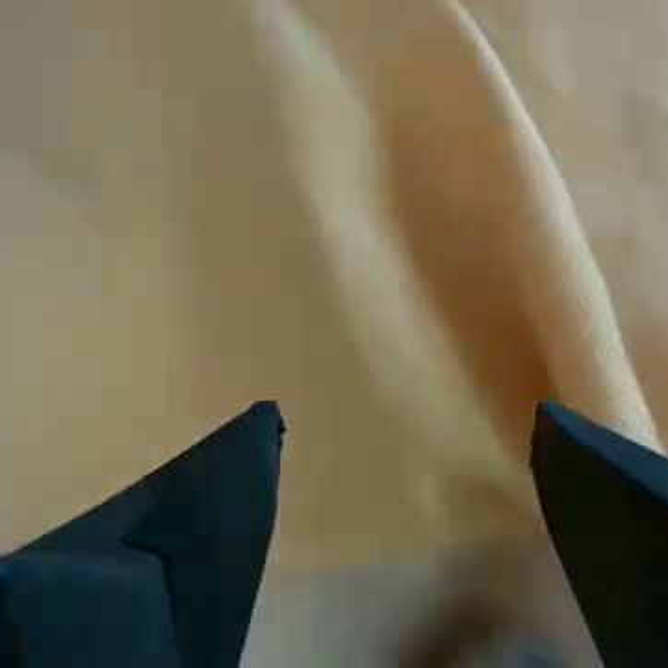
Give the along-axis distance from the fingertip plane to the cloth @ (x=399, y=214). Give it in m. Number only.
0.132

